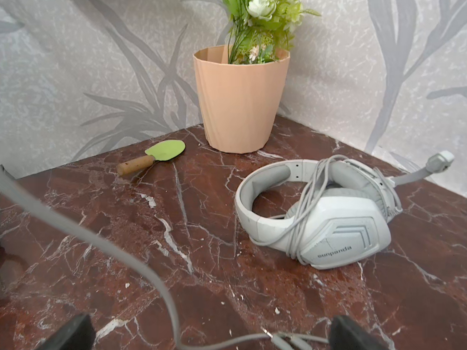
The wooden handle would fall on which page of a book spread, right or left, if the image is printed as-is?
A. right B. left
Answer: B.
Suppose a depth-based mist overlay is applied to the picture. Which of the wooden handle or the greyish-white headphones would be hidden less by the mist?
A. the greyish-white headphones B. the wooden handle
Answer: A.
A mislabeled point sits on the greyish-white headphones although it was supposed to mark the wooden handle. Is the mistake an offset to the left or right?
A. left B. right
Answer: B.
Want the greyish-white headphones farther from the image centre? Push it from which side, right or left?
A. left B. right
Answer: A.
